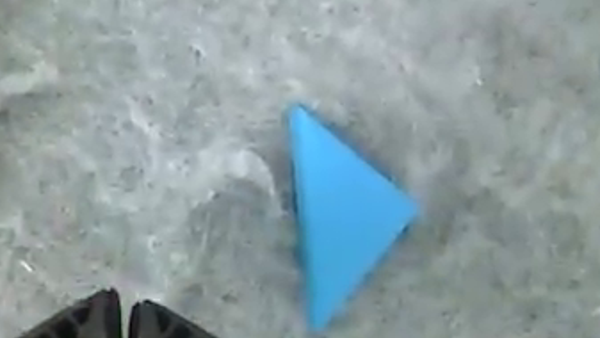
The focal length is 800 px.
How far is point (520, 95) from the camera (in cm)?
17.9
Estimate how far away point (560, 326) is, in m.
0.18
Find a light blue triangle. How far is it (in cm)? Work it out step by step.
Pixel: (344, 212)
Endpoints: (297, 219), (417, 207)
Apparent size = sqrt((417 - 297)^2 + (219 - 207)^2) = 121 px
Real size: about 2.6 cm
Depth = focal length * real size / apparent size = 800 * 2.6 / 121 = 17.2 cm
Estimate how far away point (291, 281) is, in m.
0.18
